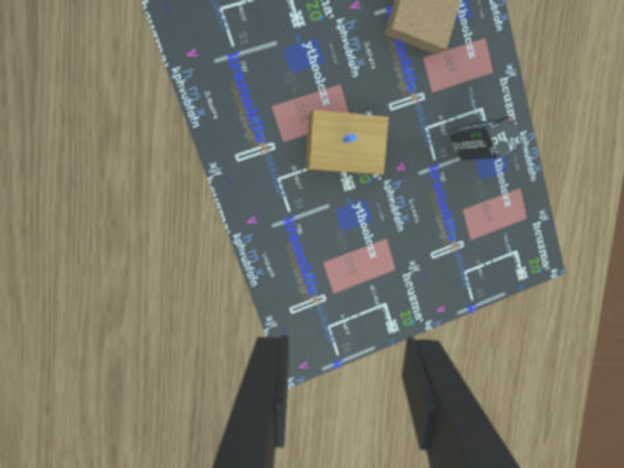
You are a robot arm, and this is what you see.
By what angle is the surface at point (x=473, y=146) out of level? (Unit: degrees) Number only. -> 90
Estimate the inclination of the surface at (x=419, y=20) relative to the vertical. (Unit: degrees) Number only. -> 90
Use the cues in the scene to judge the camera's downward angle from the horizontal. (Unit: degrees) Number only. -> 76
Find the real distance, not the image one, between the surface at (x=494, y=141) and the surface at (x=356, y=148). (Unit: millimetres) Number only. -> 135
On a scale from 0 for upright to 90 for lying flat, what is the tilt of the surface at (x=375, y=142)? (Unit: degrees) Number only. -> 90
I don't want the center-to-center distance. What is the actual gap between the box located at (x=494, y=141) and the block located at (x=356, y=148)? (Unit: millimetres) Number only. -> 82
